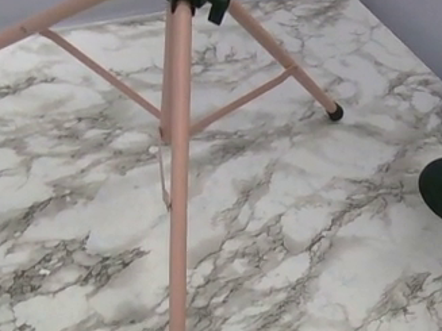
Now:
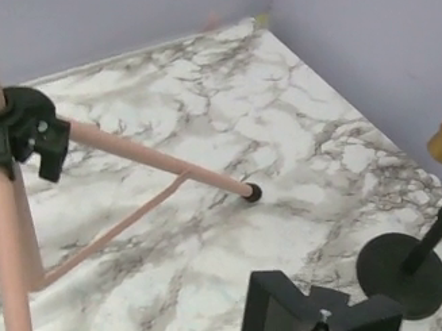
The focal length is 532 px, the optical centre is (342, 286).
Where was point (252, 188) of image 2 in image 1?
[336, 107]
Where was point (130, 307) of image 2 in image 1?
[233, 179]
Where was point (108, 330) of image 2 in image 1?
[216, 192]
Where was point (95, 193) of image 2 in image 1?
[210, 96]
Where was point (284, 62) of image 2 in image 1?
[367, 22]
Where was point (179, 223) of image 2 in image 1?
[274, 127]
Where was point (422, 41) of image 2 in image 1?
out of view
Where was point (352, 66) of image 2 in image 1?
[425, 30]
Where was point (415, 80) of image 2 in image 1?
out of view
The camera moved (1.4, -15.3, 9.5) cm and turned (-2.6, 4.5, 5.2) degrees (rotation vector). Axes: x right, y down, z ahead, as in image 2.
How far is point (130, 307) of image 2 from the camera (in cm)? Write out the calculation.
Match in image 1: (233, 179)
Lens distortion: small
Without the rotation = (233, 179) rotated by (2.6, -4.5, -5.2) degrees = (177, 164)
Disparity in y = 164 - 307 = -143 px
Pixels from centre = 164 - 286 = -122 px
Depth = (focal length * move down - pixels from centre * move ahead) / disparity = (532 * (-15.3) - (-122) * 9.5) / (-143) = (-8139.6 - (-1159)) / (-143) = -6980.6 / (-143) = 48.8 cm
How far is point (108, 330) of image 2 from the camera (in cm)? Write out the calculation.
Match in image 1: (216, 192)
Lens distortion: small
Without the rotation = (216, 192) rotated by (2.6, -4.5, -5.2) degrees = (160, 179)
Disparity in y = 179 - 330 = -151 px
Pixels from centre = 179 - 286 = -107 px
Depth = (focal length * move down - pixels from centre * move ahead) / disparity = (532 * (-15.3) - (-107) * 9.5) / (-151) = (-8139.6 - (-1016.5)) / (-151) = -7123.1 / (-151) = 47.2 cm
